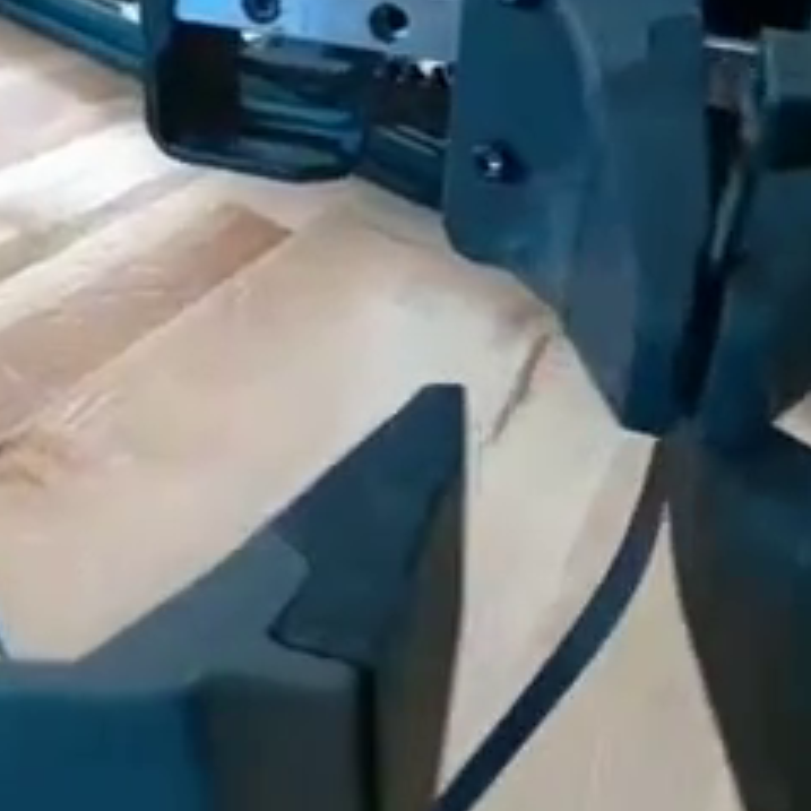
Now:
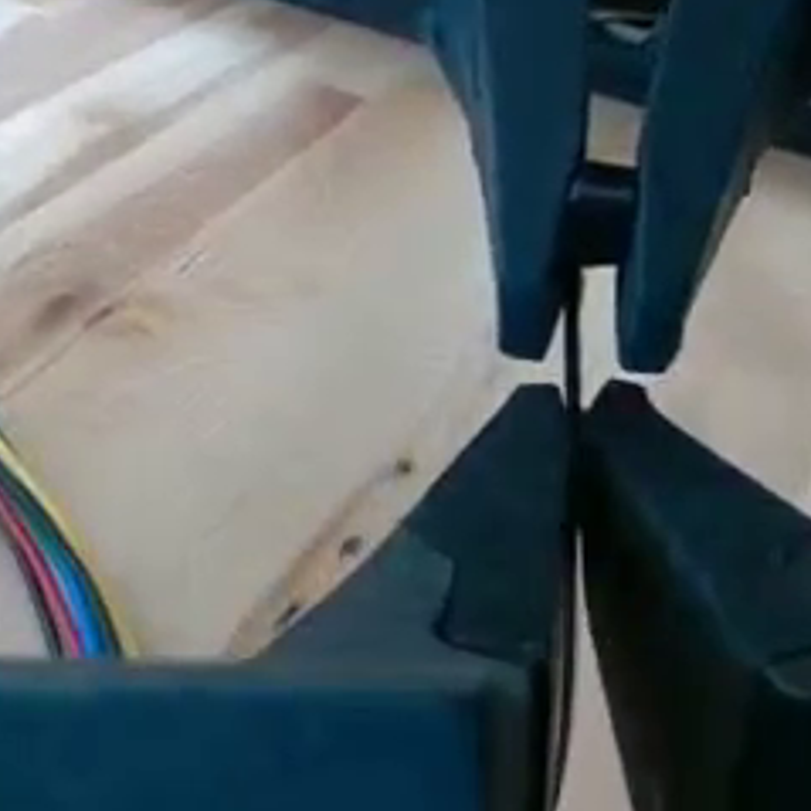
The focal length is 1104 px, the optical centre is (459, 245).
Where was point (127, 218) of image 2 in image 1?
[26, 342]
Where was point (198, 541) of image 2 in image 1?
hidden
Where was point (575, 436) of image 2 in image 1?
on the gripper
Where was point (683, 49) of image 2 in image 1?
moved
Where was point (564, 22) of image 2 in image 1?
moved
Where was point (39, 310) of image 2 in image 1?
out of view
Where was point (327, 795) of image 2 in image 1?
on the gripper
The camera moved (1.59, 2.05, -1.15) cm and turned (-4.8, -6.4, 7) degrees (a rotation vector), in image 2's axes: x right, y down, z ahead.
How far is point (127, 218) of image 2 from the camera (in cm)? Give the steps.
Same point in image 1: (26, 342)
Lens distortion: small
With the camera's turn undone = (26, 342) rotated by (4.8, 6.4, -7) degrees = (173, 290)
Parallax in y = 290 - 218 = 72 px
Pixels from centre = 290 - 245 = 45 px
Depth = (focal length * move down - pixels from centre * move ahead) / parallax = (1104 * 2.05 - 45 * (-1.15)) / 72 = (2263.2 - (-51.75)) / 72 = 2314.95 / 72 = 32.2 cm
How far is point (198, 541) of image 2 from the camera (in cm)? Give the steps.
Same point in image 1: hidden, so can't triangulate
Depth by eye: about 22.2 cm
